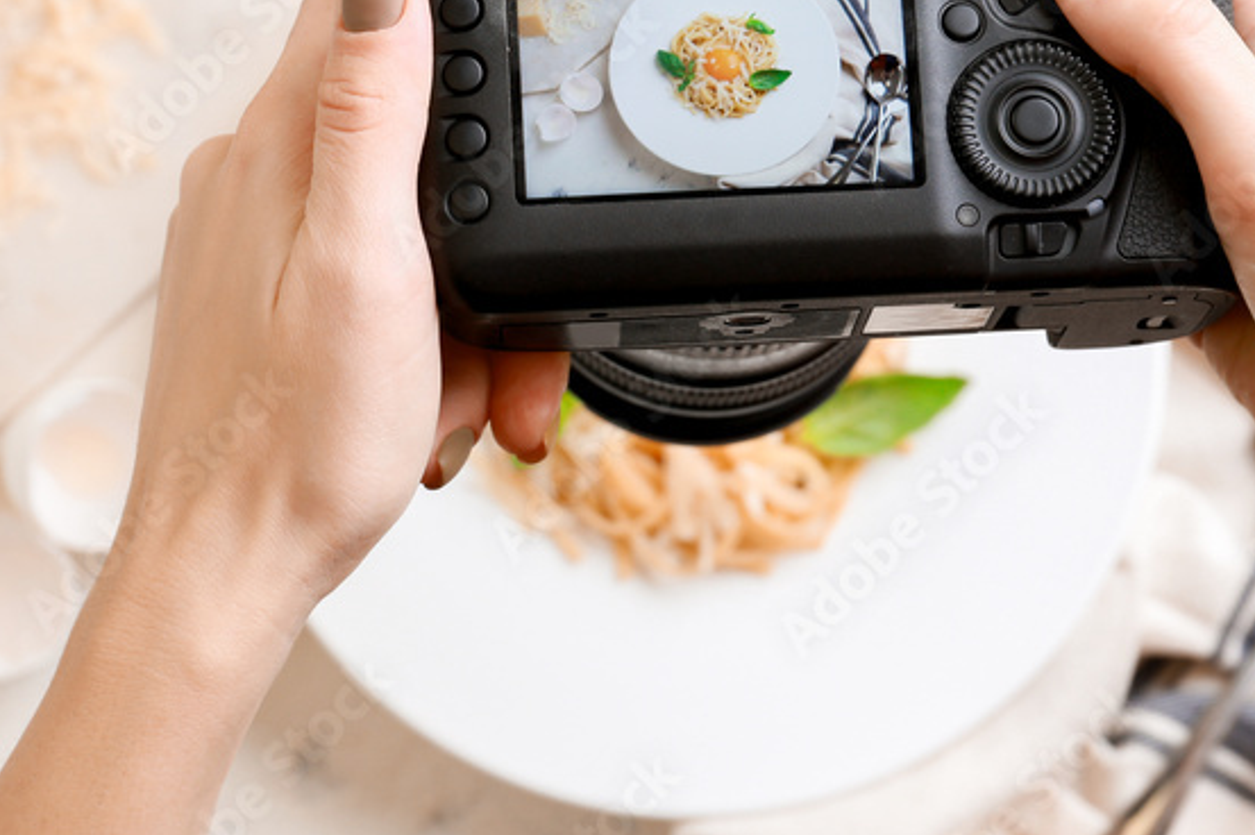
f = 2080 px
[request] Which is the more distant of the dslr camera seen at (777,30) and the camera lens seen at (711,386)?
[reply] The camera lens.
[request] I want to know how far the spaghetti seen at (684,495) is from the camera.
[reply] 0.585m.
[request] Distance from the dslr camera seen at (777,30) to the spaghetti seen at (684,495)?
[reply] 0.205m.
